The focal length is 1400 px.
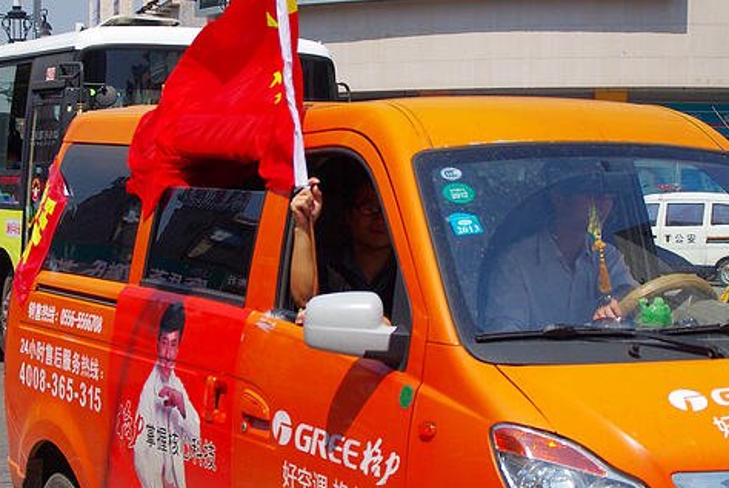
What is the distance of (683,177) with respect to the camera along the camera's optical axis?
458 centimetres

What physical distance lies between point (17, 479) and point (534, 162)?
3078mm

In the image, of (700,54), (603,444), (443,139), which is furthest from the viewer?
(700,54)

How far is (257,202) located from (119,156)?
49.4 inches

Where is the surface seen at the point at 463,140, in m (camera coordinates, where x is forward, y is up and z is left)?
(4.25, 0.31, -0.30)

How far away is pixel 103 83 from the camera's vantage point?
13.1 meters

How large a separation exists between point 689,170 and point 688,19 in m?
39.1

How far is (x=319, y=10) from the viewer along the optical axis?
4679 cm

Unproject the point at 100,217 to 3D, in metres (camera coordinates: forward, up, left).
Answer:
(5.80, 0.11, 1.10)

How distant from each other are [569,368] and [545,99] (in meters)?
1.46

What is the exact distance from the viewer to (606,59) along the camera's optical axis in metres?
42.7

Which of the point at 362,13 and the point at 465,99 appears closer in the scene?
the point at 465,99

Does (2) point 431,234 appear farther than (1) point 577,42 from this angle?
No

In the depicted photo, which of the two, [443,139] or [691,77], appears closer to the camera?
[443,139]

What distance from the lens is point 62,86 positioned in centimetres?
1324

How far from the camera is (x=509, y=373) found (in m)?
3.62

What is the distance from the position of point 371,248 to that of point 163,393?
0.98 m

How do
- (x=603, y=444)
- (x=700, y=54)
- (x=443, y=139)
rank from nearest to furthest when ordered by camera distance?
1. (x=603, y=444)
2. (x=443, y=139)
3. (x=700, y=54)

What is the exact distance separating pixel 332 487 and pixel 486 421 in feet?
2.36

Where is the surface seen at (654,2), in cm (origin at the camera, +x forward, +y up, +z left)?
(4224, 728, -874)

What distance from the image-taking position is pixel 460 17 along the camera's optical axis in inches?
1742

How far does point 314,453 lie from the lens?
164 inches

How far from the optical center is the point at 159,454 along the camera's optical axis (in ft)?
16.3
